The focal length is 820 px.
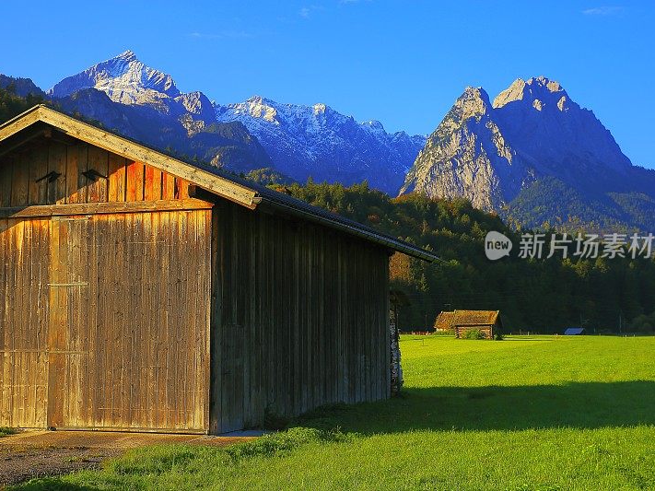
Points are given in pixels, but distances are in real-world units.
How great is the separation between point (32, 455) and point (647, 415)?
46.7ft

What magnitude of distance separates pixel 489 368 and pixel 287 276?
25510mm

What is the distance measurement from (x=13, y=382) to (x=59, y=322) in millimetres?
1615

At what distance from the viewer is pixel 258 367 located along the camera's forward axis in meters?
16.7

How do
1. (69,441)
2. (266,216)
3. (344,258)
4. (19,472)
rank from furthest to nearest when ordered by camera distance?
1. (344,258)
2. (266,216)
3. (69,441)
4. (19,472)

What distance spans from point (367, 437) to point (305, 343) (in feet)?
13.7

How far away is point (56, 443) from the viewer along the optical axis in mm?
14320

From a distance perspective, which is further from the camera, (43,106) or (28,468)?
(43,106)

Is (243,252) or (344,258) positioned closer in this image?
(243,252)

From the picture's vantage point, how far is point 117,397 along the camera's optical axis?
1583 centimetres

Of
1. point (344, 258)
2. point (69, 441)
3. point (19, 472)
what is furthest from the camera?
point (344, 258)

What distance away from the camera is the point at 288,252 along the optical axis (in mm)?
18290

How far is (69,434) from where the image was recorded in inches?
616

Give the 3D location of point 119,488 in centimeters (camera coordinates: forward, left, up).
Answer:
(975, 248, -290)

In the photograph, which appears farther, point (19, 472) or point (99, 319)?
point (99, 319)

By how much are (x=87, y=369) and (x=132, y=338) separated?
1.18m

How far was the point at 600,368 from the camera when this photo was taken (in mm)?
40803

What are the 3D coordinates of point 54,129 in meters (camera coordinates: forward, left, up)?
(16.41, 5.47, 2.33)

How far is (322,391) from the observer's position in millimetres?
19703

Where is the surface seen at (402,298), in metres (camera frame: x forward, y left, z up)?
(26.29, -2.39, -1.68)

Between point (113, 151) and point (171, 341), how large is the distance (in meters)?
3.82

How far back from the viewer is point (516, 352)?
60.5m

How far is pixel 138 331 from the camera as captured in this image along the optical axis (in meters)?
15.9
